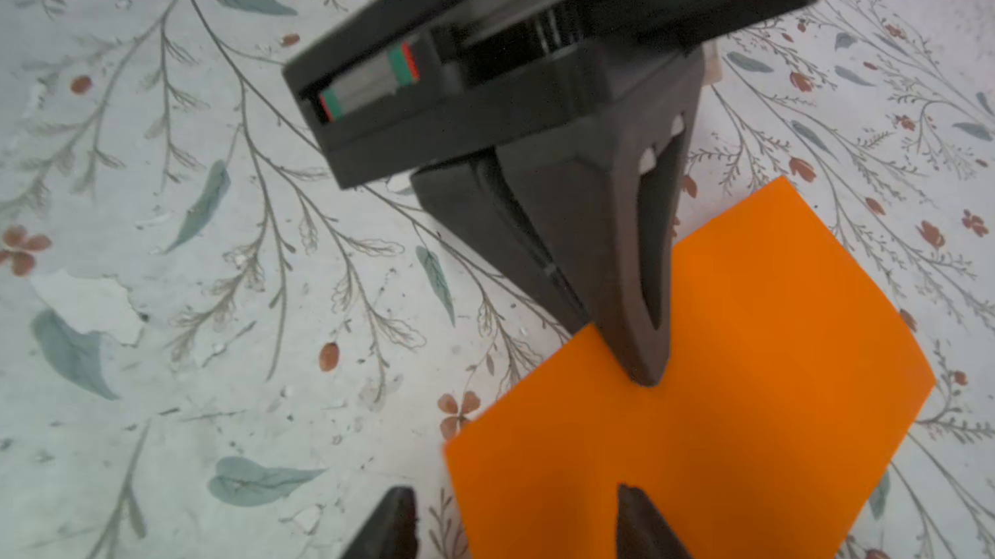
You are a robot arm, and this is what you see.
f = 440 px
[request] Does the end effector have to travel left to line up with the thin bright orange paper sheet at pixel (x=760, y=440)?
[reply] nope
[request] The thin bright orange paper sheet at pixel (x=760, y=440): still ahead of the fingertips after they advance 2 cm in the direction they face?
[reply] yep
